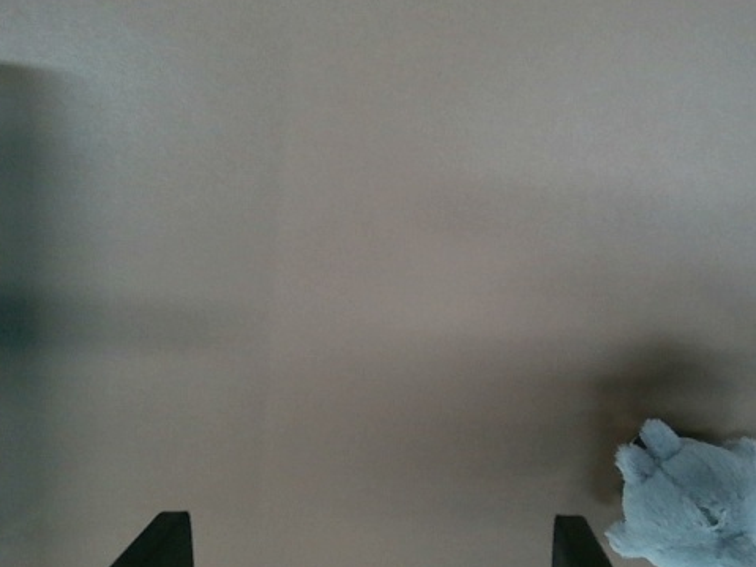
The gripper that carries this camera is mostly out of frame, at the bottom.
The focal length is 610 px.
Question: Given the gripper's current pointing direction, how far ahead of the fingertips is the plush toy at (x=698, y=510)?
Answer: ~21.2 centimeters

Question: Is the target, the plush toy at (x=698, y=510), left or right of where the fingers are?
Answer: right

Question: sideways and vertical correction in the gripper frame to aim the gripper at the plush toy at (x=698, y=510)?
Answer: right by 19.1 centimeters, down by 7.8 centimeters

